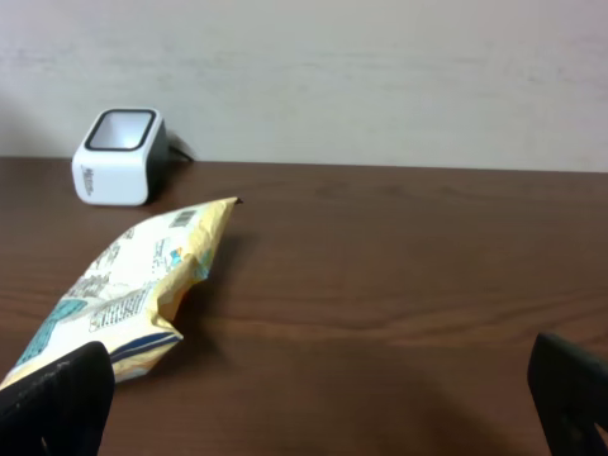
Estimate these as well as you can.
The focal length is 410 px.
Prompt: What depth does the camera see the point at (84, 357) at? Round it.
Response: Approximately 3 inches

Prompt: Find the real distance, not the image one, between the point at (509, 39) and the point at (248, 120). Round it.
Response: Approximately 14 inches

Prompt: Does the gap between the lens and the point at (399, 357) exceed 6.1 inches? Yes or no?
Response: Yes

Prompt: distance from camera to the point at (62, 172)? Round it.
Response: Approximately 23 inches

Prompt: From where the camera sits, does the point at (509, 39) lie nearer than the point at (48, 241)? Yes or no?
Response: No

